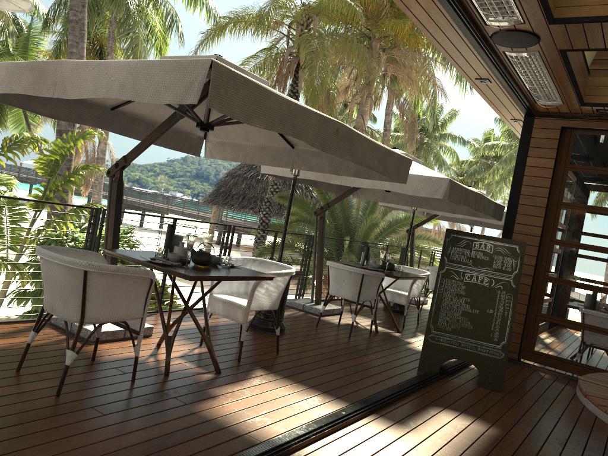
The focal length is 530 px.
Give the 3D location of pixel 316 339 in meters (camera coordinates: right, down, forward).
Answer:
(0.13, 1.27, 5.52)

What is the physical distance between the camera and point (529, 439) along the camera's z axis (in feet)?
12.1

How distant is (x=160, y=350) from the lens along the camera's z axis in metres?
4.17

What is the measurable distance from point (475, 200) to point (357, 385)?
2778 millimetres

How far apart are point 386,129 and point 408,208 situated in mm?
13266

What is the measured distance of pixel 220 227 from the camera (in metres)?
38.4

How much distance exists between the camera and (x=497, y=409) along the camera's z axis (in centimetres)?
425

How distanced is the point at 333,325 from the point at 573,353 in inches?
109

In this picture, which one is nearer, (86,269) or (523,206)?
(86,269)

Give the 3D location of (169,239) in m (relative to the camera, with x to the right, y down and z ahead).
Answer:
(-1.02, 0.16, 3.99)

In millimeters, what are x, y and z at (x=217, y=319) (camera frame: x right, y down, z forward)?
(-919, 1077, 5601)

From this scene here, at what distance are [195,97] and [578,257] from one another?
535 centimetres

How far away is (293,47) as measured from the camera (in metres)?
12.7

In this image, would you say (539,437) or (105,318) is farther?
(539,437)

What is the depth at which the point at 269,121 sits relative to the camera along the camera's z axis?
8.93 feet

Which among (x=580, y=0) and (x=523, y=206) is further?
(x=523, y=206)

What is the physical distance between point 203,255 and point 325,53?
8906 millimetres

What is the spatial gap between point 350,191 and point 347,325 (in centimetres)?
178

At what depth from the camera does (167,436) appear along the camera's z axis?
2.74 meters

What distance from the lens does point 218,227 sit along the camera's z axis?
38.3 metres

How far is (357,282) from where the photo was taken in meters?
5.91

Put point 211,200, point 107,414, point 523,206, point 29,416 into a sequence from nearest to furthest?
point 29,416
point 107,414
point 523,206
point 211,200

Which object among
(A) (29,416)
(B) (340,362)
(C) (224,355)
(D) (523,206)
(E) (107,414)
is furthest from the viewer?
(D) (523,206)
